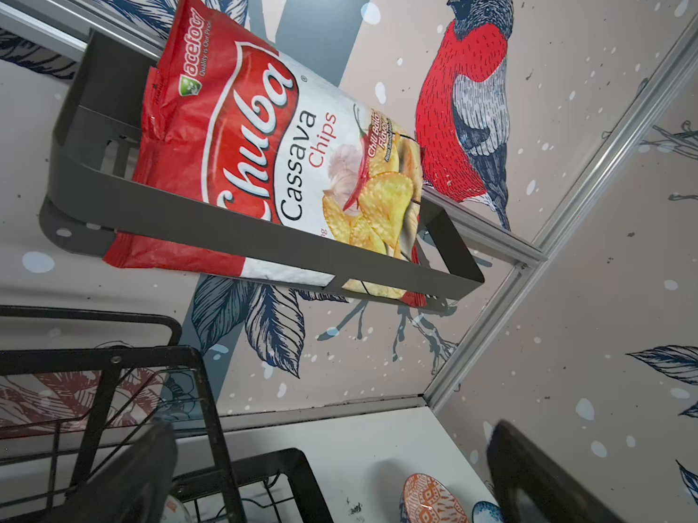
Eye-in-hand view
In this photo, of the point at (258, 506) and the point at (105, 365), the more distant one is the point at (258, 506).
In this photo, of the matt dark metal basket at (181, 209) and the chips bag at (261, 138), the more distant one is the chips bag.
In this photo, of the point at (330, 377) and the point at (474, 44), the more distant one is the point at (330, 377).
